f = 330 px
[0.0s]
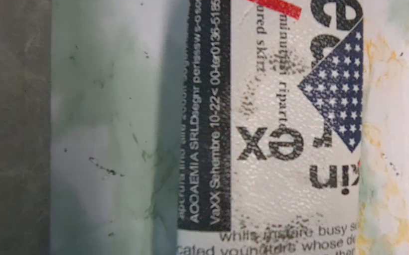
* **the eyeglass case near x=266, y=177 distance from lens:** 0.10 m.
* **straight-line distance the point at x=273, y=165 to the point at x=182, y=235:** 0.03 m.
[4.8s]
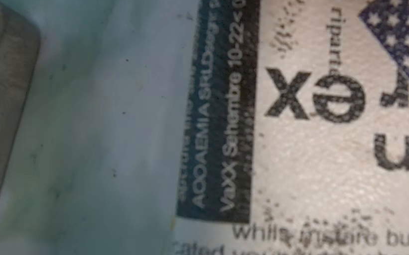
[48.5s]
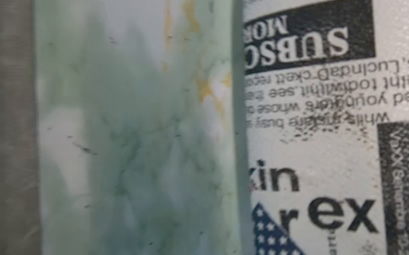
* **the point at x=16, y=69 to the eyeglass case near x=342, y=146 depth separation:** 0.08 m.
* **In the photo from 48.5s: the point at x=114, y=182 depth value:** 0.16 m.
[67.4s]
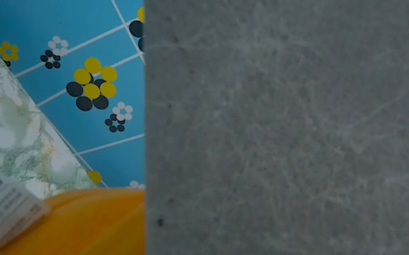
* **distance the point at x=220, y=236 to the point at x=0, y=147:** 0.58 m.
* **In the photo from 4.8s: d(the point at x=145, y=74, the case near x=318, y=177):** 0.08 m.
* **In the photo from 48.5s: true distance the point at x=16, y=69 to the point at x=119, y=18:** 0.05 m.
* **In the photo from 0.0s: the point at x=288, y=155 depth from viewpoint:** 0.10 m.
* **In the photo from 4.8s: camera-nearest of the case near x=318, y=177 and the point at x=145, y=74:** The case near x=318, y=177.
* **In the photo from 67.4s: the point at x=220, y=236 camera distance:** 0.07 m.
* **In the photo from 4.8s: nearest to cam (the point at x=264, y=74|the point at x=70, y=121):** The point at x=264, y=74.
